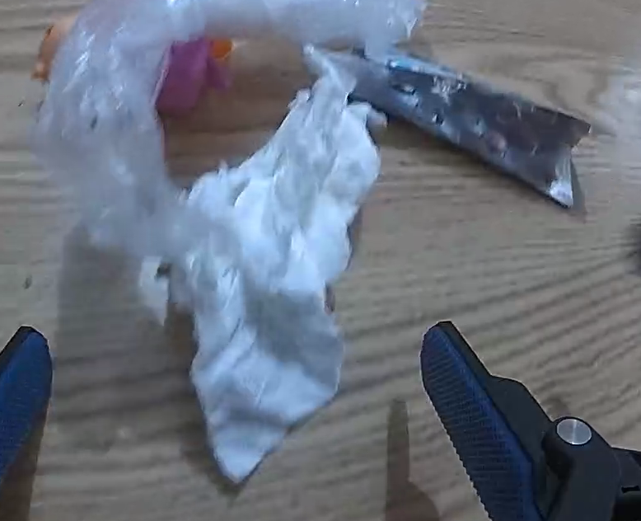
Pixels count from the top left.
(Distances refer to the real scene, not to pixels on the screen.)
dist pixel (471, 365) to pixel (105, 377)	84 millimeters
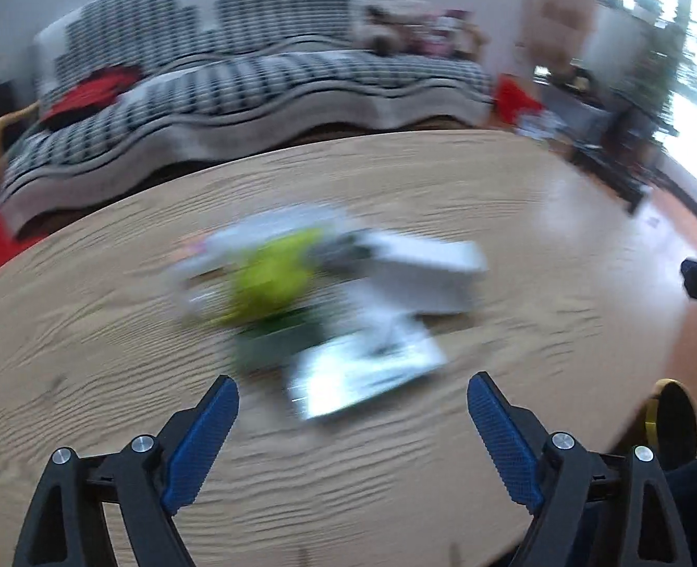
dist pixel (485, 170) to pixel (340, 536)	498 millimeters
